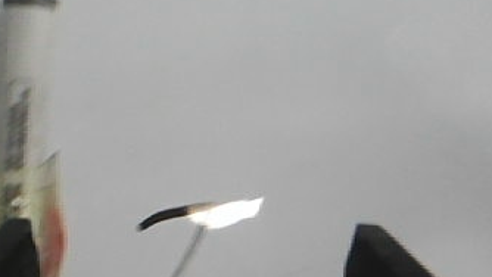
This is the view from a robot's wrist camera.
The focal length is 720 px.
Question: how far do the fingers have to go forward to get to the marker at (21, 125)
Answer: The marker at (21, 125) is 78 mm ahead.

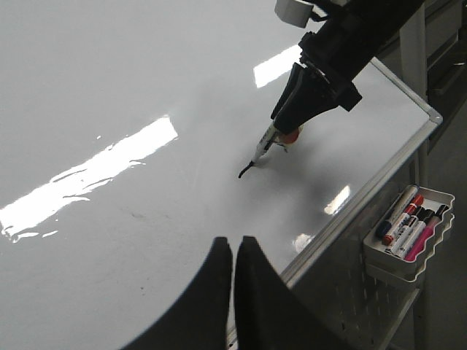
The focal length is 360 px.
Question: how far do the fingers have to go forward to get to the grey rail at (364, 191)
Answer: The grey rail at (364, 191) is 338 mm ahead.

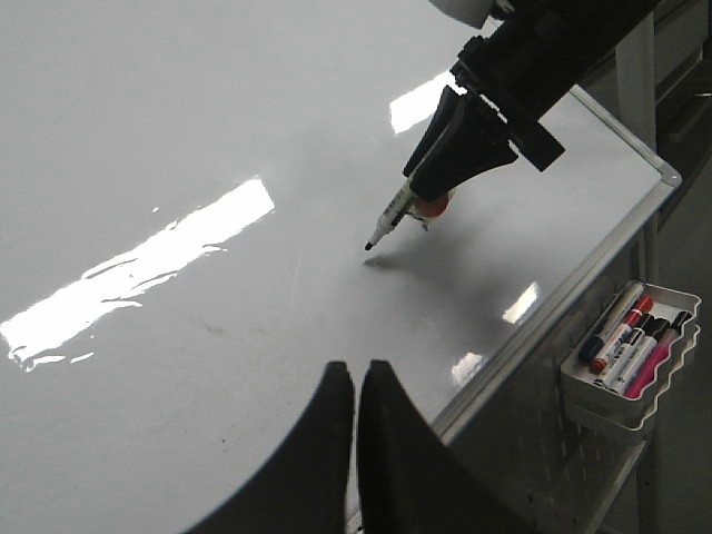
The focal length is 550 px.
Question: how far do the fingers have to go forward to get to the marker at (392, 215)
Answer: The marker at (392, 215) is 282 mm ahead.

